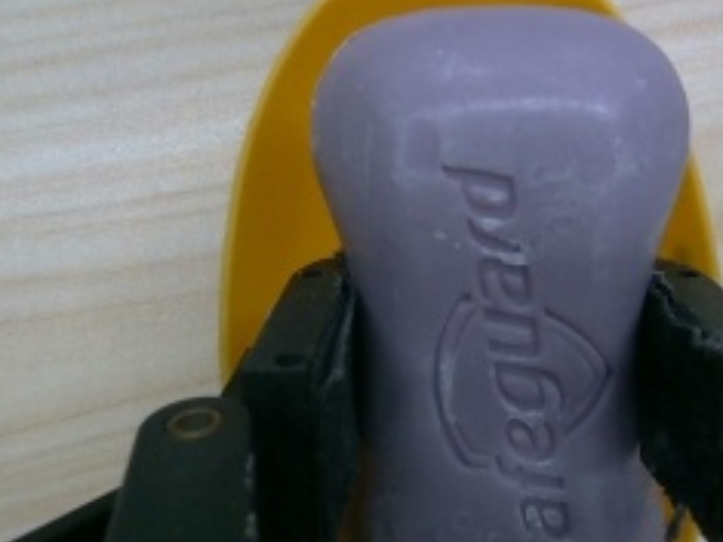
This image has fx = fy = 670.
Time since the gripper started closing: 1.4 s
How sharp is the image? The image is a little soft and grainy, but the main shapes are still clear.
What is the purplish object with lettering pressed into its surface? It is a bar of soap.
Find the difference in distance from the camera, the surface at column 176, row 56 versus the surface at column 635, row 143. [cm] Leave out the unit. 8.1
Tell me if the yellow dish at column 278, row 217 is beyond 4 centimetres from the camera. Yep
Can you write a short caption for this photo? A robotic gripper closes around a bar of Safeguard soap over a yellow dish.
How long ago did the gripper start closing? The gripper started closing 1.4 seconds ago.
